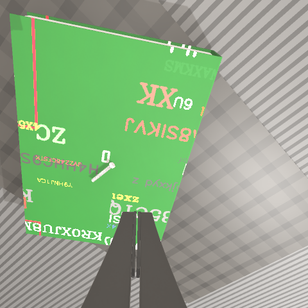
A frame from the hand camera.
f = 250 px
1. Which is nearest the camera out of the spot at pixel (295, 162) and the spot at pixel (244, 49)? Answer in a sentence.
Between the spot at pixel (295, 162) and the spot at pixel (244, 49), the lens is nearest to the spot at pixel (244, 49).
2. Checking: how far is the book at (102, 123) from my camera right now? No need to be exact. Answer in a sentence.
Looking through the camera, the book at (102, 123) is about 19 cm away.
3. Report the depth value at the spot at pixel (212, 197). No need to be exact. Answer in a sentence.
The spot at pixel (212, 197) has a depth from the camera of 26 cm.
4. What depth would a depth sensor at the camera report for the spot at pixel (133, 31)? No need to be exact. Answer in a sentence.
In camera coordinates, the spot at pixel (133, 31) has a depth of 18 cm.
